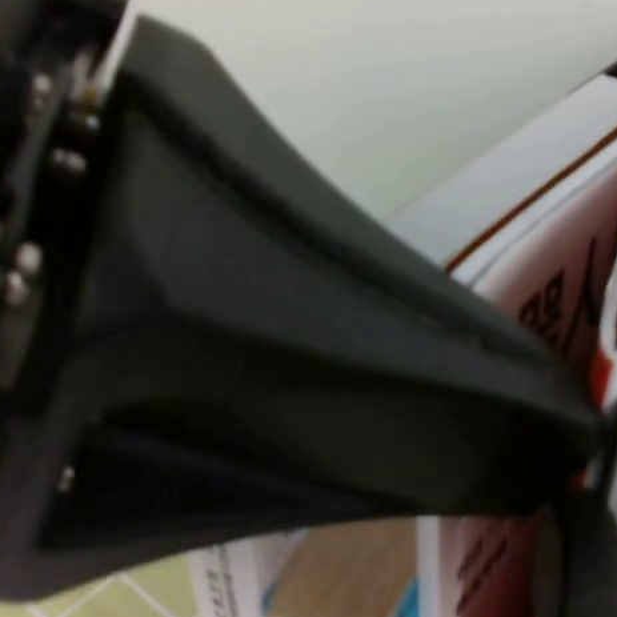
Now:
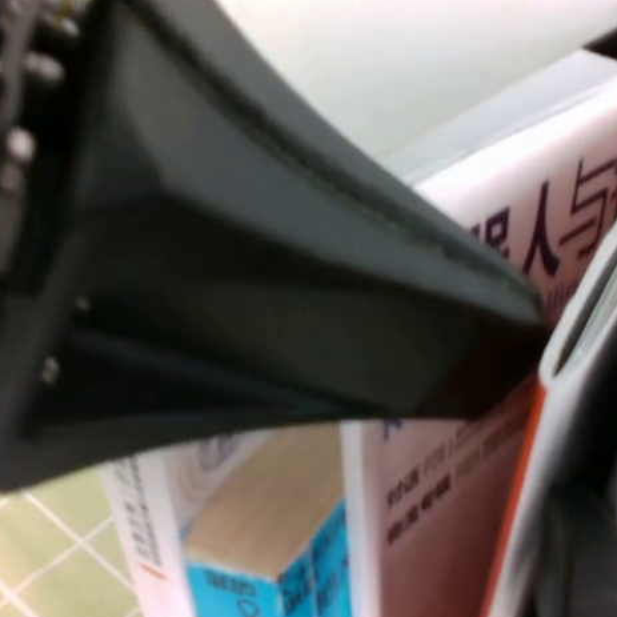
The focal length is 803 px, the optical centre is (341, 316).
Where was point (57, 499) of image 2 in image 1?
hidden
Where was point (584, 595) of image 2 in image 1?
on the gripper
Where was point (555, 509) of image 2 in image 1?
on the gripper
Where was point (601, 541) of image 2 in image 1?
on the gripper
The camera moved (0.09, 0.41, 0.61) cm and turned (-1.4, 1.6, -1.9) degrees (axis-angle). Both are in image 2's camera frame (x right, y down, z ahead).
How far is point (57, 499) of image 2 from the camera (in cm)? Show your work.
Same point in image 1: hidden, so can't triangulate
Depth ≈ 40.1 cm
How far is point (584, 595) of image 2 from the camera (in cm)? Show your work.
Same point in image 1: it moves with the camera, so can't triangulate
Depth ≈ 8.2 cm
